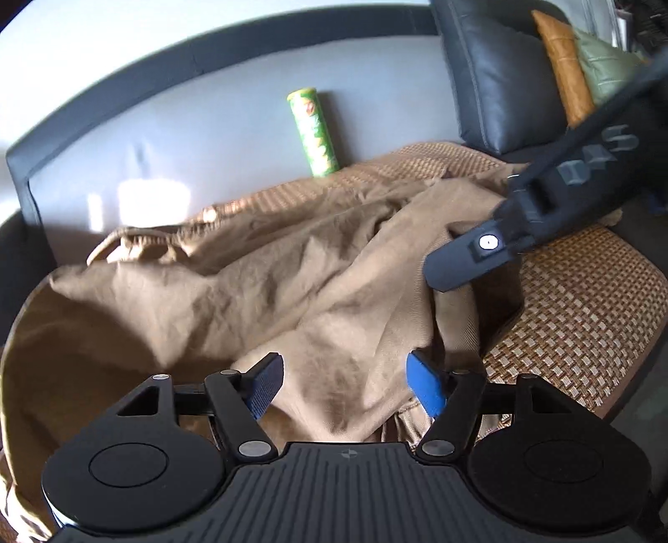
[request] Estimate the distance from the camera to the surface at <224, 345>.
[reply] 26.3 cm.
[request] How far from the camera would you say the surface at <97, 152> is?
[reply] 51.3 cm.
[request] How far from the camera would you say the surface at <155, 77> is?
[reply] 50.0 cm.
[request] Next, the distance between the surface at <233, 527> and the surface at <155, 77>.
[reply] 80.3 cm.
